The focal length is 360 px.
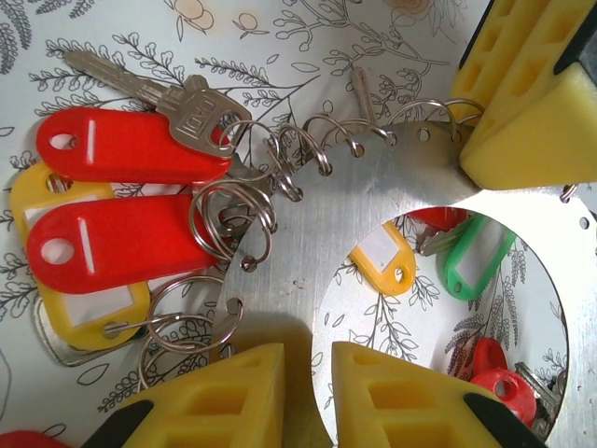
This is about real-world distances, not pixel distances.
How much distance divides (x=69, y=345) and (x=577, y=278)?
150mm

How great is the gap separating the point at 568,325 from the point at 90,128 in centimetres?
15.3

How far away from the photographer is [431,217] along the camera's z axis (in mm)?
137

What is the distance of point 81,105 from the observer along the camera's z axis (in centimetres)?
10.0

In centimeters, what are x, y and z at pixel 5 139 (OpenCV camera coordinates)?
(-7.4, -2.1, 9.0)

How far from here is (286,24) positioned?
137 millimetres

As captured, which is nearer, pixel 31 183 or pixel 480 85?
pixel 31 183

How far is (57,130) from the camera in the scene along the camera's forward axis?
0.091m

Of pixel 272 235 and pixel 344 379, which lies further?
pixel 272 235

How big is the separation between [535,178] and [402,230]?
5.1 cm

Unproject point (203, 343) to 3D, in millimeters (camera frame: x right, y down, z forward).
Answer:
(-27, 32, 99)

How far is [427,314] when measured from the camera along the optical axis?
0.440 ft

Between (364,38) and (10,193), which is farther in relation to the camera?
(364,38)

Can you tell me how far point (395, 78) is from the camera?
0.156 meters

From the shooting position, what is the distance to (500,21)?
11.3 cm

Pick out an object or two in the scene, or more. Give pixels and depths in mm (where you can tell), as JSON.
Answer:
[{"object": "silver key", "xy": [197, 112], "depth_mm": 108}, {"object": "keyring", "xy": [308, 253]}]

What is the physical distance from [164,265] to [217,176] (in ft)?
0.098

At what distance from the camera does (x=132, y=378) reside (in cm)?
9.0
